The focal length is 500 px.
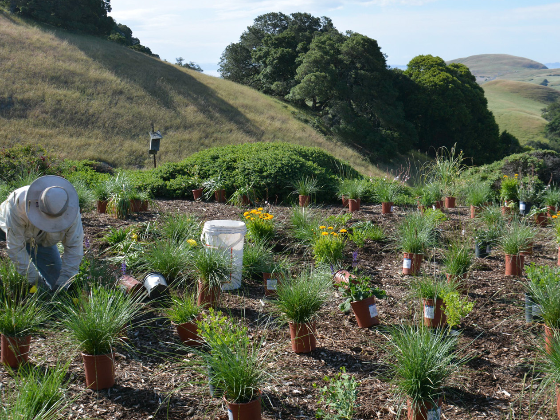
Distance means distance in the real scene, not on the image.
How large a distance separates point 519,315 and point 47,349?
12.0ft

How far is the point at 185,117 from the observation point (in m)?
26.7

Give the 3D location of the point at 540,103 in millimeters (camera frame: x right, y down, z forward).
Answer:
(39829, -16281, 73255)

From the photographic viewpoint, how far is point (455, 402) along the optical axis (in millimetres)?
3127

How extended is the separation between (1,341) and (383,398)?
2498mm

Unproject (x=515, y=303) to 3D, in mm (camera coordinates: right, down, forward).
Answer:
(2060, 817, 4320)

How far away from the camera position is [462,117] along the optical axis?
101 ft

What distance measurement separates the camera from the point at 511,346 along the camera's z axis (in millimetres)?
3704

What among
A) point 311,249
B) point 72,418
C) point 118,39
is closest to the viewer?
point 72,418

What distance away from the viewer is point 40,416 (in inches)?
102

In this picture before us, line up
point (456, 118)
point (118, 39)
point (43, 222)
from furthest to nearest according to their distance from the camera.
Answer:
1. point (118, 39)
2. point (456, 118)
3. point (43, 222)

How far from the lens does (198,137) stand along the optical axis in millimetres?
24914

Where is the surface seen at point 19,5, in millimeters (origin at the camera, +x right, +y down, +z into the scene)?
(-17307, -13725, 34303)

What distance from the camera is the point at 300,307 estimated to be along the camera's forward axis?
370 centimetres

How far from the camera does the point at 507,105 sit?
65.9 metres

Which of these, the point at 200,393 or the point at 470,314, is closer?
the point at 200,393

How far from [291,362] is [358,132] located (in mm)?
25913

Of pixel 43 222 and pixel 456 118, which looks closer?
pixel 43 222

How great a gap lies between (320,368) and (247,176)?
541 cm

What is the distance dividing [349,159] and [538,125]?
3202 cm

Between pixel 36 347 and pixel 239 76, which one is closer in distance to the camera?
pixel 36 347

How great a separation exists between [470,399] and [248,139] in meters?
23.6

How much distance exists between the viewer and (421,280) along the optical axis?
4.19m
